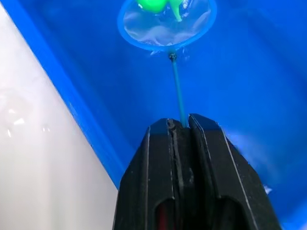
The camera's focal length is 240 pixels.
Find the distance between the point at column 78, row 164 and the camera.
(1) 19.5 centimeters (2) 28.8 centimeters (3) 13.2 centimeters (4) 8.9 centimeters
(1) 19.5 centimeters
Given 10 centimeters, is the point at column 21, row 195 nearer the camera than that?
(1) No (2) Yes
(1) No
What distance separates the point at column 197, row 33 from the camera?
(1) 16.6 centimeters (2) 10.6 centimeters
(1) 16.6 centimeters
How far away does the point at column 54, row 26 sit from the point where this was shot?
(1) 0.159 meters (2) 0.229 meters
(2) 0.229 meters
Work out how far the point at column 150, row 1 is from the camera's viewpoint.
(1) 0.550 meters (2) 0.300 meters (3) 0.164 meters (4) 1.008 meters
(3) 0.164 meters
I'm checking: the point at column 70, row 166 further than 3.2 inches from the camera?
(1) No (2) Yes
(2) Yes
